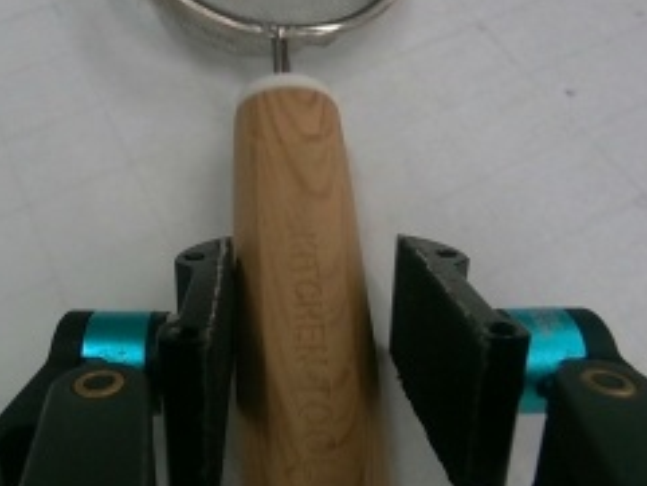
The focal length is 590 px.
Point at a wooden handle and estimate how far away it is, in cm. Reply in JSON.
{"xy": [315, 476], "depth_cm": 7.5}
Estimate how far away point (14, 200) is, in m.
0.128
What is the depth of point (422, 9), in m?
0.151
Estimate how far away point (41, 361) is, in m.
0.111
